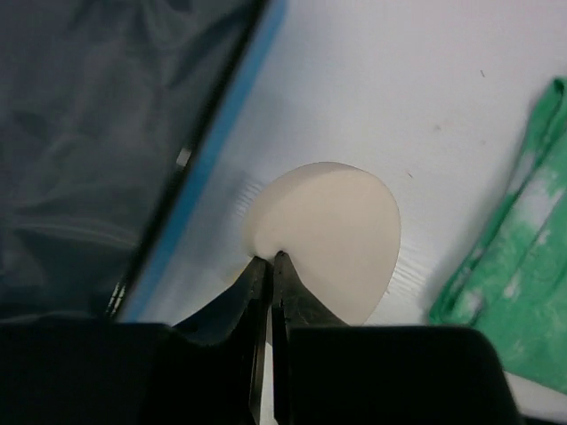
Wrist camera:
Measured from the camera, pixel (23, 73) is 31 centimeters away.
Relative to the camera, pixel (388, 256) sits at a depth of 16 centimeters.
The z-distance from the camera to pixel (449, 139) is 33 centimeters.
